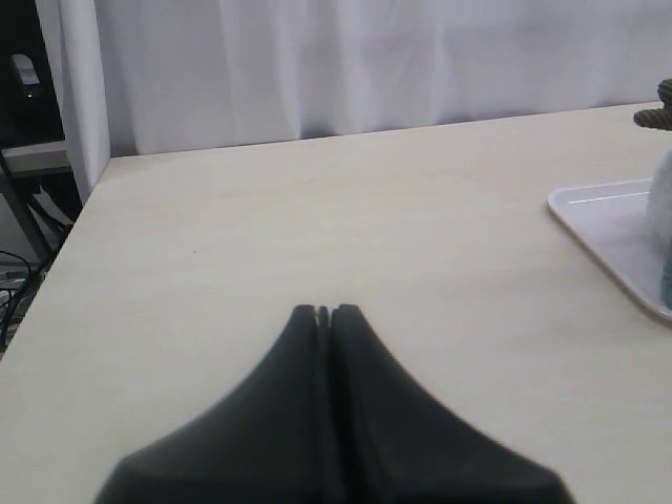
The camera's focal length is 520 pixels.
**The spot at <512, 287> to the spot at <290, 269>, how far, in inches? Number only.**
7.2

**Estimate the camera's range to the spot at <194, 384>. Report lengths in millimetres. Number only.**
350

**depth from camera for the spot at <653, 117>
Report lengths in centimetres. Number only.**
37.3

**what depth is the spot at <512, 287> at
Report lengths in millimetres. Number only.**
403

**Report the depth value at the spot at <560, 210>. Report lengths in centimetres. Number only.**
47.8

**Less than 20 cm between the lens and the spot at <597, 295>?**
No

